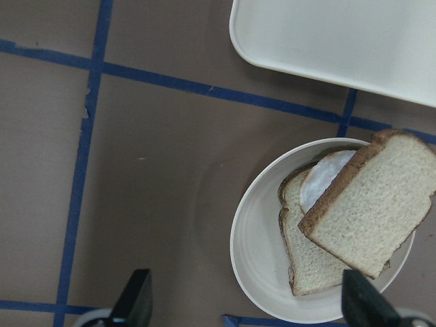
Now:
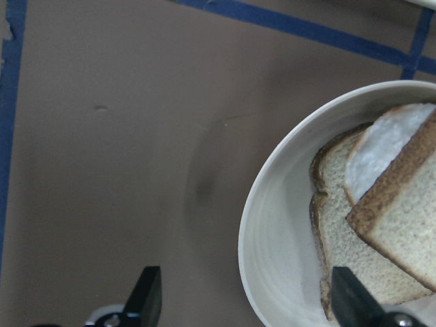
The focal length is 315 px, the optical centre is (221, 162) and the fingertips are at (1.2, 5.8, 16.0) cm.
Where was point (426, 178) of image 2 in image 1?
[345, 200]
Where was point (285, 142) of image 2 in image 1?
[261, 176]
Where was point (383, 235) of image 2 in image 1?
[321, 236]
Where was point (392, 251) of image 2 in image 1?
[327, 245]
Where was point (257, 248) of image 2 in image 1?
[243, 246]
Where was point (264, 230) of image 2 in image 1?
[248, 234]
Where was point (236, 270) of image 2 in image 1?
[229, 262]
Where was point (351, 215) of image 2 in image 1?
[301, 223]
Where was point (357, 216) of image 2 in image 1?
[304, 224]
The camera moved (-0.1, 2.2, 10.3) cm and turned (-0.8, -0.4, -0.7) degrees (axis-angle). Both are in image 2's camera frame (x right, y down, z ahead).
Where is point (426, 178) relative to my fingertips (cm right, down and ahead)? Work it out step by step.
Same point in image 1: (345, 200)
Lens distortion: small
Corrected for the turn = (345, 200) rotated by (0.8, 0.4, 0.7) degrees = (347, 197)
Disparity in x = 347 - 426 = -79 px
Pixels from centre = 347 - 221 = 126 px
Depth = (focal length * move right - pixels from centre * move ahead) / disparity = (315 * (-0.1) - 126 * 10.3) / (-79) = (-31.5 - 1297.8) / (-79) = -1329.3 / (-79) = 16.8 cm
Right of the camera = (x - centre x) * depth / focal length = (426 - 221) * 16.8 / 315 = 10.9 cm
Down from the camera = (y - centre y) * depth / focal length = (178 - 162) * 16.8 / 315 = 0.9 cm
Offset = (right, down, depth) - fingertips = (10.9, 0.9, 16.8) - (1.2, 5.8, 16.0) = (9.7, -4.9, 0.8) cm
Between the fingers? no
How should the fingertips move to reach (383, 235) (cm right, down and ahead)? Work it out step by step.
Same point in image 1: (321, 236)
Lens distortion: small
Corrected for the turn = (321, 236) rotated by (0.8, 0.4, 0.7) degrees = (322, 233)
Disparity in x = 322 - 383 = -61 px
Pixels from centre = 322 - 221 = 101 px
Depth = (focal length * move right - pixels from centre * move ahead) / disparity = (315 * (-0.1) - 101 * 10.3) / (-61) = (-31.5 - 1040.3) / (-61) = -1071.8 / (-61) = 17.6 cm
Right of the camera = (x - centre x) * depth / focal length = (383 - 221) * 17.6 / 315 = 9.1 cm
Down from the camera = (y - centre y) * depth / focal length = (235 - 162) * 17.6 / 315 = 4.1 cm
Offset = (right, down, depth) - fingertips = (9.1, 4.1, 17.6) - (1.2, 5.8, 16.0) = (7.9, -1.7, 1.6) cm
Between the fingers? no
